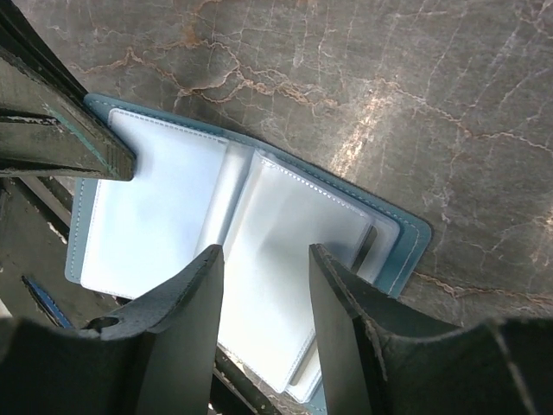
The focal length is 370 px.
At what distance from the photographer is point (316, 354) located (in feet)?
0.549

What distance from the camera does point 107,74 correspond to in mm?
224

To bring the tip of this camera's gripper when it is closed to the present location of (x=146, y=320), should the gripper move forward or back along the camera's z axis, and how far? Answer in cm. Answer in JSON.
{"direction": "back", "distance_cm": 7.5}

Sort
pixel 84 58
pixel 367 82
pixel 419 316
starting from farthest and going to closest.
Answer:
pixel 84 58, pixel 367 82, pixel 419 316

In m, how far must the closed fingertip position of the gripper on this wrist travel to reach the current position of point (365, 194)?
0.046

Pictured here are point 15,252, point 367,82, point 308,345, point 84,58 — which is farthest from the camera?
point 15,252

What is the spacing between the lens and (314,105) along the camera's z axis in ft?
0.515

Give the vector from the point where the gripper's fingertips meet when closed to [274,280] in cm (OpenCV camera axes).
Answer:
(0.3, 1.6, 2.1)

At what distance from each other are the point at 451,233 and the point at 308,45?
0.094m

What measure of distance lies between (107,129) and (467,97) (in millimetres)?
139

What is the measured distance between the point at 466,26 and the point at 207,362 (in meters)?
0.136

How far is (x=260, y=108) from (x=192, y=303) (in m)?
0.109

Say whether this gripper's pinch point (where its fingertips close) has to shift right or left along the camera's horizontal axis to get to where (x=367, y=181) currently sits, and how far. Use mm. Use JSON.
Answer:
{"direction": "right", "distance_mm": 40}

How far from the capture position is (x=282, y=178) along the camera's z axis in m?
0.162

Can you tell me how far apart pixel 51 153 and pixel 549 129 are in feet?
0.600

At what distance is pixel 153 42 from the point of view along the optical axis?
20.0cm

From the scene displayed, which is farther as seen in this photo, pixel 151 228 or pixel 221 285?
pixel 151 228

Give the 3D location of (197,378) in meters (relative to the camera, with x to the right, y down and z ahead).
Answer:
(-0.020, 0.042, 0.091)

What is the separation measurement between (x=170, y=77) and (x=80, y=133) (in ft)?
0.214

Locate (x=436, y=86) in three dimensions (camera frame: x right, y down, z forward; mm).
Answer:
(57, -43, 132)

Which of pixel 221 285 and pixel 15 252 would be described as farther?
pixel 15 252

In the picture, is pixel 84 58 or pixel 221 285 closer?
pixel 221 285

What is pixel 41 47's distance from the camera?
14.7cm

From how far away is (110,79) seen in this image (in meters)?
0.223

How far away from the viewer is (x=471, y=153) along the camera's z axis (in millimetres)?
130

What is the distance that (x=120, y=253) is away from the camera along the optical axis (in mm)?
177

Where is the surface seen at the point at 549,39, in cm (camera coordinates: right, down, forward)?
(8.3, -5.1, 11.5)
